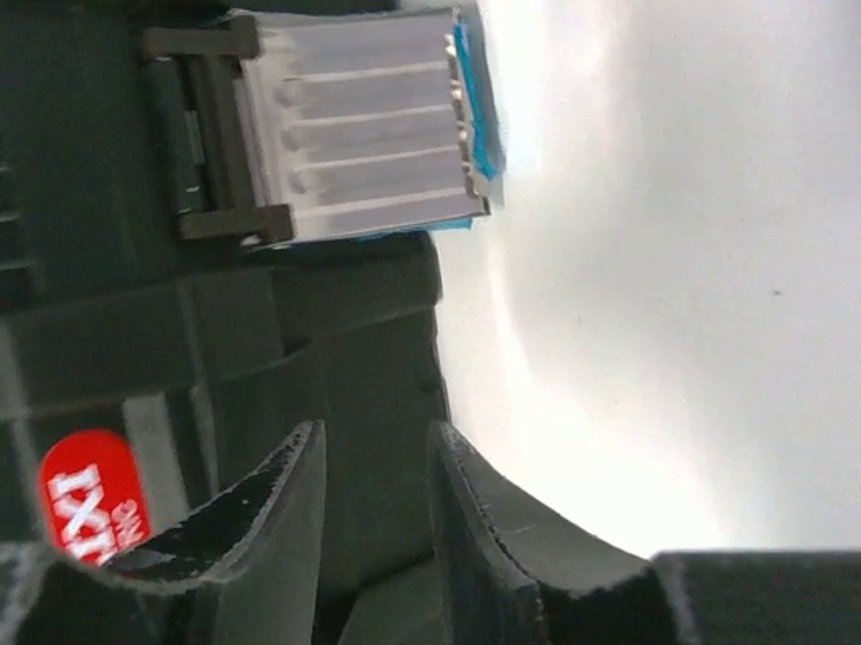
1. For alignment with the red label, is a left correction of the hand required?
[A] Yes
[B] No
[A]
